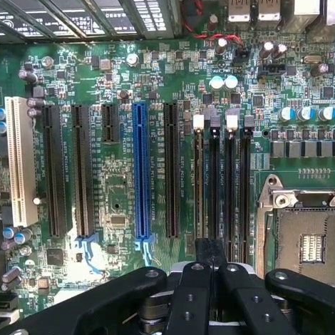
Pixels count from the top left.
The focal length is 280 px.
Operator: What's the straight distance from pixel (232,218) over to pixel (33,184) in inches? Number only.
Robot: 5
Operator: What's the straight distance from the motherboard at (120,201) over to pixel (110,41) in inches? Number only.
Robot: 4
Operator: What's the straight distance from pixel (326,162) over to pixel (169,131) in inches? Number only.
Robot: 4
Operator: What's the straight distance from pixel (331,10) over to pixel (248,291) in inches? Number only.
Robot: 6
